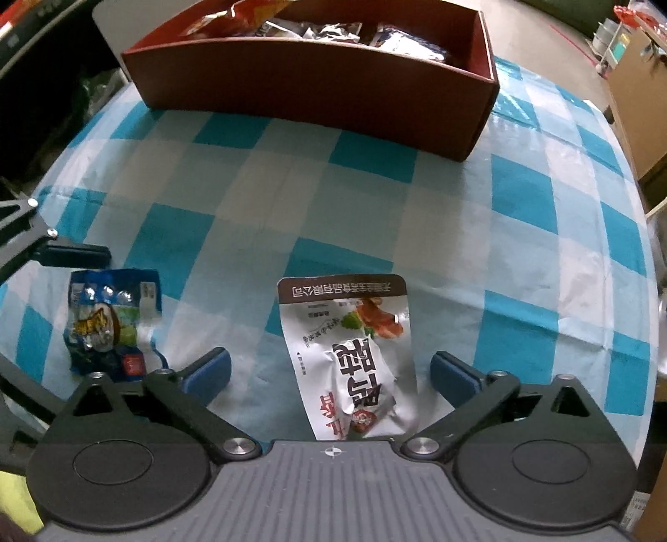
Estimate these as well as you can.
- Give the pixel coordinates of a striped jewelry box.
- This image doesn't seem to have a striped jewelry box in it.
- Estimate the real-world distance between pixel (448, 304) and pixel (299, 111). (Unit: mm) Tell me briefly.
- Looks like 161 mm.
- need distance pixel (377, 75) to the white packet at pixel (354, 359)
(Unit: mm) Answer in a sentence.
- It's about 156 mm.
